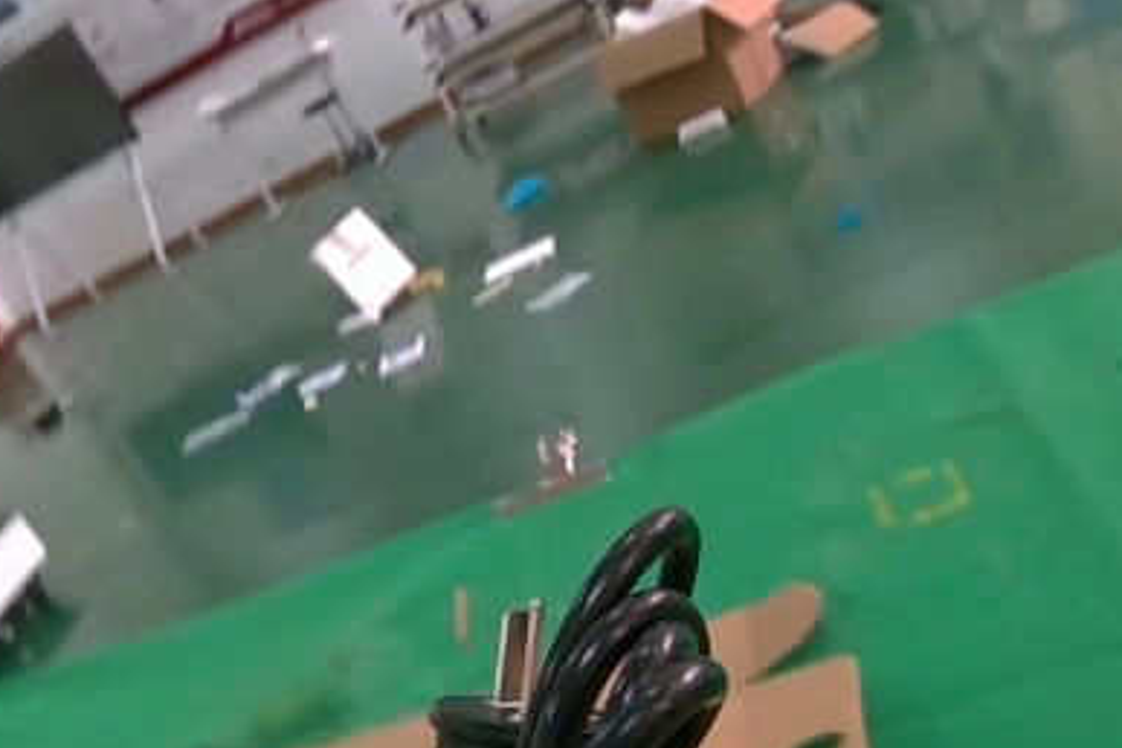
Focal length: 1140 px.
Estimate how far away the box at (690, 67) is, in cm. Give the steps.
Physical size: about 63.1 cm
Edges: (620, 103), (775, 25)
Size in the image = sqrt((775 - 620)^2 + (103 - 25)^2) = 174 px
Depth = focal length * physical size / size in the image = 1140 * 63.1 / 174 = 413.4 cm
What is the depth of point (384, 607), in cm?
65.7
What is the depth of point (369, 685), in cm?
59.1
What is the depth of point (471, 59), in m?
6.630
